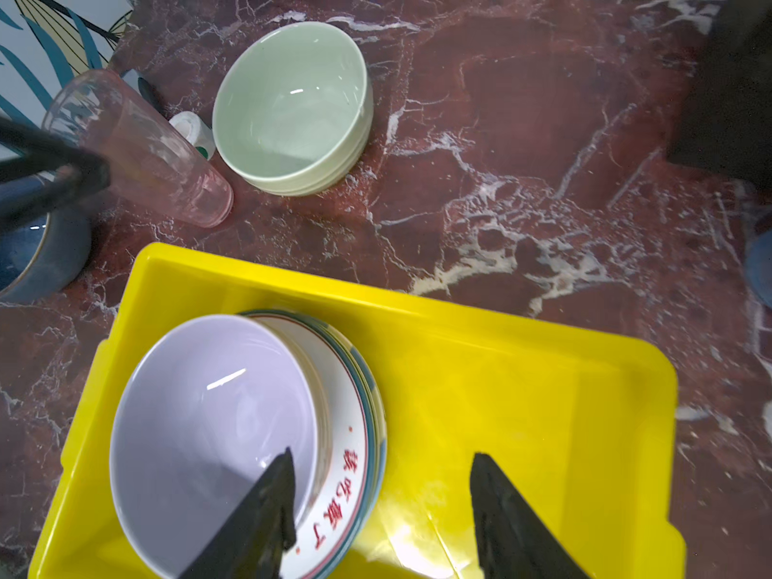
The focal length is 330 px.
sideways alignment to the pale green bowl near (293,105) (cm) = 9 left
the tape roll near (186,121) from gripper fingertips (cm) = 44
remaining stroke from fingertips to the pale green bowl near (293,105) (cm) = 35
closest to end effector among the blue-grey bowl near (58,242) and the pinkish tumbler near (100,115) = pinkish tumbler
